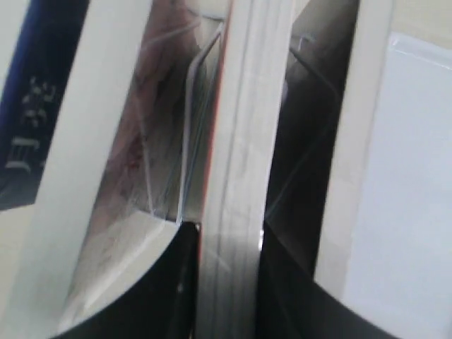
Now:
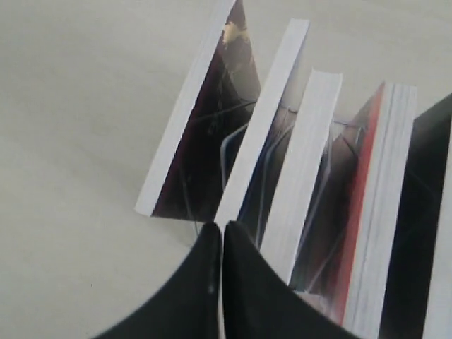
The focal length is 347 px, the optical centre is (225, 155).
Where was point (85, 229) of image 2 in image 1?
out of view
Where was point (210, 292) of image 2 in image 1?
on the gripper
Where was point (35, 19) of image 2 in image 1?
out of view
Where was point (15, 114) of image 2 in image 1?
out of view
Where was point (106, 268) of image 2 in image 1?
out of view
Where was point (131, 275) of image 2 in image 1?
out of view
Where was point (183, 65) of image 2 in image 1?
out of view
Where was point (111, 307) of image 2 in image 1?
out of view
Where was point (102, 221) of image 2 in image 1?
out of view
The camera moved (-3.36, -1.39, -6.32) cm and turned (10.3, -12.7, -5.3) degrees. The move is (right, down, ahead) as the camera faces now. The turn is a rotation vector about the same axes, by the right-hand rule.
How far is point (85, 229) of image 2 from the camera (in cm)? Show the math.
Match in image 1: out of view, so can't triangulate
Depth: about 41.8 cm
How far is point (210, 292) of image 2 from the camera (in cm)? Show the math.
Match in image 1: it moves with the camera, so can't triangulate
Depth: about 7.7 cm
